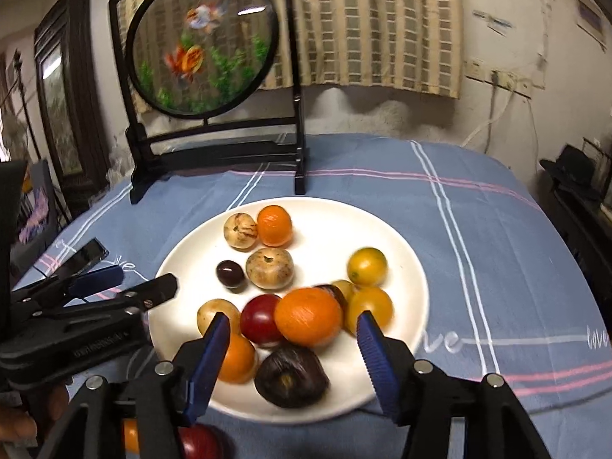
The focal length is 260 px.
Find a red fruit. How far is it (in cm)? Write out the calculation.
Pixel: (257, 322)
Edge pixels: (259, 295), (262, 347)
Size in pixels = √((262 − 259)² + (347 − 295)²) = 52 px
Real size ≈ 4.0 cm
Depth = focal length × real size / size in pixels = 260 × 4.0 / 52 = 20.0 cm
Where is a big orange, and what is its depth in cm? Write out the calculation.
Pixel: (309, 317)
Edge pixels: (274, 317), (342, 317)
Size in pixels = 342 − 274 = 68 px
Real size ≈ 4.5 cm
Depth = focal length × real size / size in pixels = 260 × 4.5 / 68 = 17.2 cm
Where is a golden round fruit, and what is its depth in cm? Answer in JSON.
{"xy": [367, 265], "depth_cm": 22.1}
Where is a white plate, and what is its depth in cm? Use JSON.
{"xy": [330, 229], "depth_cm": 30.0}
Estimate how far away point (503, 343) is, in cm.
16.7
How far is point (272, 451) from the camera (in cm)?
14.3
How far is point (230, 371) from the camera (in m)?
0.164
